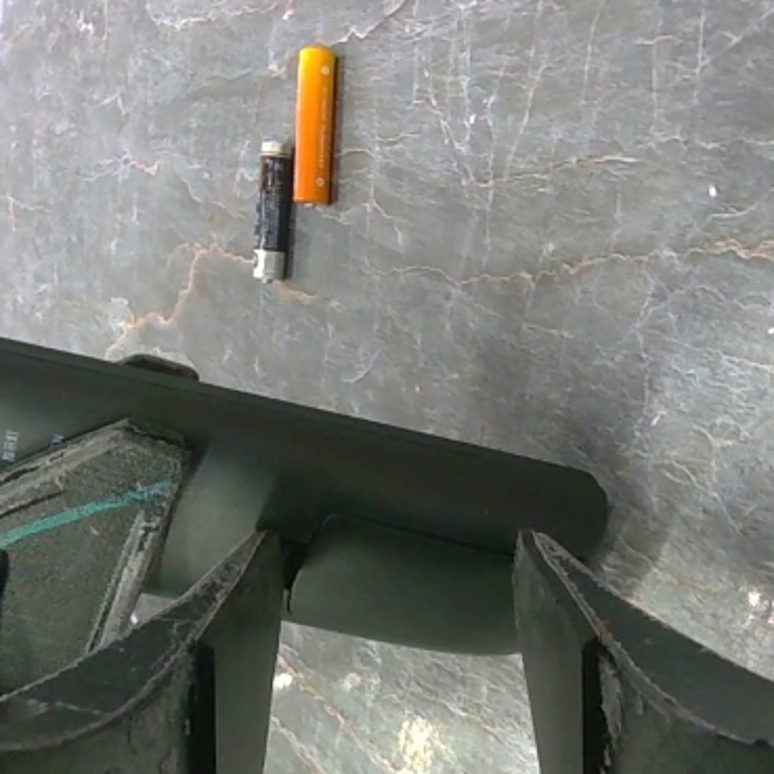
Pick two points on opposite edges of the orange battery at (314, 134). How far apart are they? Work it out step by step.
True size ≈ 4.3 cm
Edge pixels: (312, 203), (318, 47)
Apparent size = √((318 - 312)² + (203 - 47)²) = 156 px
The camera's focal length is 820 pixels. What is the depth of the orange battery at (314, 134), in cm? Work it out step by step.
Distance from the camera = focal length · true size / apparent size = 820 · 4.3 / 156 = 22.6 cm
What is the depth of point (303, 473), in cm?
14.2
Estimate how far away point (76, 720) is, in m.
0.070
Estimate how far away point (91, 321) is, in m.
0.391
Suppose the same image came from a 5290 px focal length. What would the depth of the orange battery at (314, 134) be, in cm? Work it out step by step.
Distance from the camera = focal length · true size / apparent size = 5290 · 4.3 / 156 = 145.8 cm
